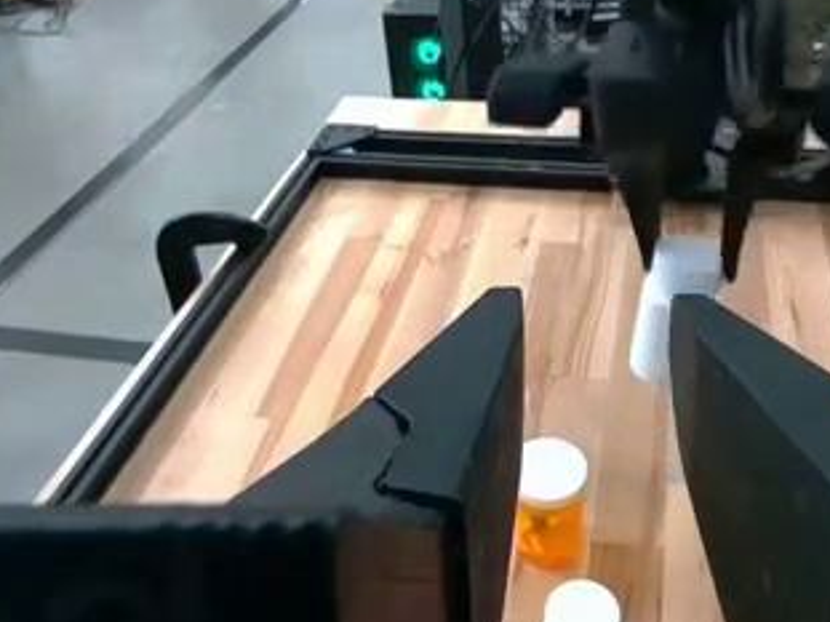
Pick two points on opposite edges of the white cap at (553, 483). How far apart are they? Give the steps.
True span ≈ 3.9 cm
Opposite edges: (552, 507), (556, 440)
Apparent span = √((556 − 552)² + (507 − 440)²) = 67 px
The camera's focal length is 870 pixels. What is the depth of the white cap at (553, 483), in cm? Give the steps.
Distance from the camera = focal length × true span / apparent span = 870 × 3.9 / 67 = 50.6 cm
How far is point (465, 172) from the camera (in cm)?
87.7
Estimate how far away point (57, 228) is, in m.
2.463
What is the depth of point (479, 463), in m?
0.073
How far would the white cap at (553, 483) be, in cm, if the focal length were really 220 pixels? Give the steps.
Distance from the camera = focal length × true span / apparent span = 220 × 3.9 / 67 = 12.8 cm
